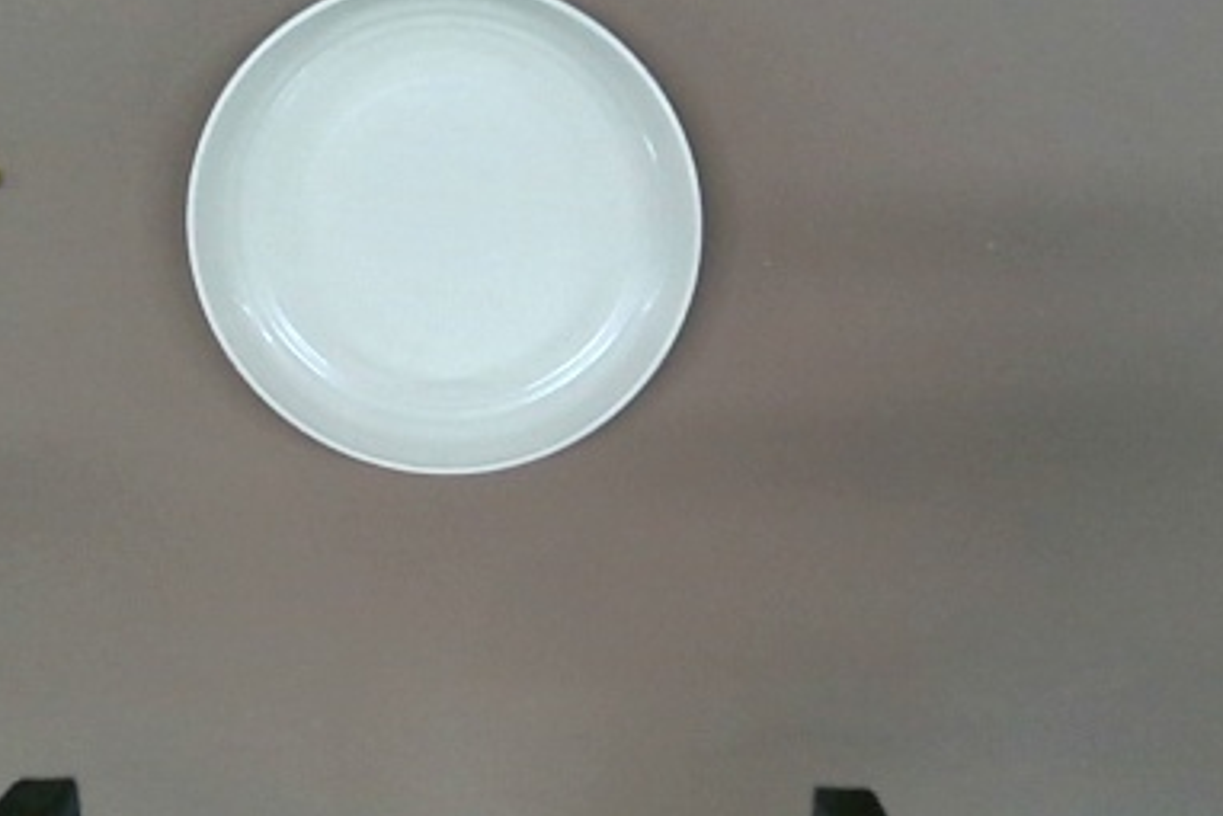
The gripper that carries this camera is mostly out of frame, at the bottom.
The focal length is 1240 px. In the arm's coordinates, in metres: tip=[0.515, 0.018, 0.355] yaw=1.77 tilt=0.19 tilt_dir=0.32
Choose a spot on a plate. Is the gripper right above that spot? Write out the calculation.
Plate: at (443, 216)
Going straight down, the gripper lands at: (481, 248)
Offset right in the picture ≈ -0.015 m
Offset up in the picture ≈ 0.014 m
Picture right, in the arm's axes = (cos(yaw), sin(yaw)) = (cos(1.77), sin(1.77)) = (-0.198, 0.980)
Picture up, in the arm's axes = (-sin(yaw), cos(yaw)) = (-0.980, -0.198)
Move = offset right * picture right + offset up * picture up = -0.015 * (-0.198, 0.980) + 0.014 * (-0.980, -0.198) = (-0.011, -0.017) m
New position = tip + move = (0.515, 0.018) + (-0.011, -0.017) = (0.504, 0.001) m
Length of the move = sqrt((-0.011)^2 + (-0.017)^2) = 0.02025 m
Lined up (within 0.02 m)? 0.02025 >= 0.02, so no
